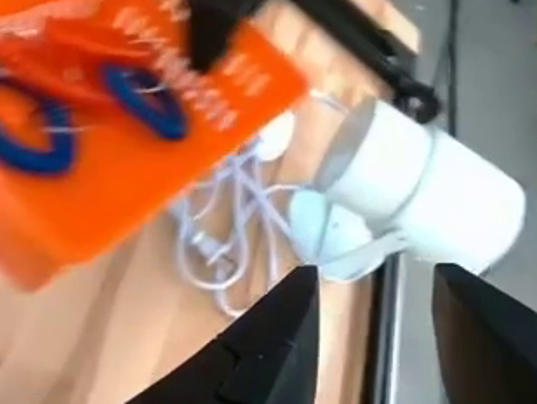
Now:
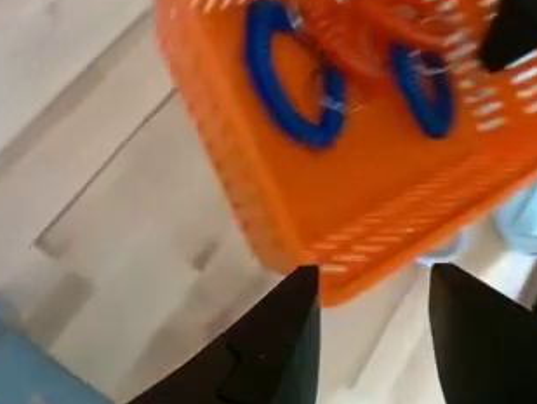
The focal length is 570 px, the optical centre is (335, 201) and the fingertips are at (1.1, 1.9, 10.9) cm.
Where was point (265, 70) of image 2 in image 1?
out of view
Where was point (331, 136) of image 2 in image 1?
[68, 161]
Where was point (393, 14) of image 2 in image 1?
[94, 42]
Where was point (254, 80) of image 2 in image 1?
out of view
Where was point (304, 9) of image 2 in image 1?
[1, 59]
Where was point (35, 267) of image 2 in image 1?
out of view
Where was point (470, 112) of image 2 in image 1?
[202, 116]
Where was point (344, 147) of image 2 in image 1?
[85, 167]
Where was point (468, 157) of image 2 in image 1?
[212, 151]
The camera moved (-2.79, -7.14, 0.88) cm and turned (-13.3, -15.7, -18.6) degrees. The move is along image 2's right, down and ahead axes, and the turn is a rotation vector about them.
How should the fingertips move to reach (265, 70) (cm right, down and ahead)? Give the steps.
Same point in image 1: out of view, so can't triangulate
Depth by eye ~ 21.8 cm
Right of the camera = (x - centre x) * depth / focal length = (265 - 335) * 21.8 / 570 = -2.7 cm
Down from the camera = (y - centre y) * depth / focal length = (70 - 201) * 21.8 / 570 = -5.0 cm
From the fingertips = (right, down, depth) - fingertips = (-2.7, -5.0, 21.8) - (1.1, 1.9, 10.9) = (-3.8, -6.9, 10.9) cm
Between the fingers? no
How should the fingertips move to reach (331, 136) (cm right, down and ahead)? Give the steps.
Same point in image 1: (68, 161)
Lens distortion: small
Corrected for the turn = (68, 161) rotated by (13.3, 15.7, 18.6) degrees = (276, -24)
Shift in y = -24 - 136 = -160 px
Pixels from centre = -24 - 201 = -225 px
Depth = (focal length * move down - pixels from centre * move ahead) / shift = (570 * (-7.14) - (-225) * 0.88) / (-160) = (-4069.8 - (-198)) / (-160) = -3871.8 / (-160) = 24.2 cm
Right of the camera = (x - centre x) * depth / focal length = (331 - 335) * 24.2 / 570 = -0.2 cm
Down from the camera = (y - centre y) * depth / focal length = (136 - 201) * 24.2 / 570 = -2.8 cm
From the fingertips = (right, down, depth) - fingertips = (-0.2, -2.8, 24.2) - (1.1, 1.9, 10.9) = (-1.3, -4.7, 13.3) cm
Between the fingers? no
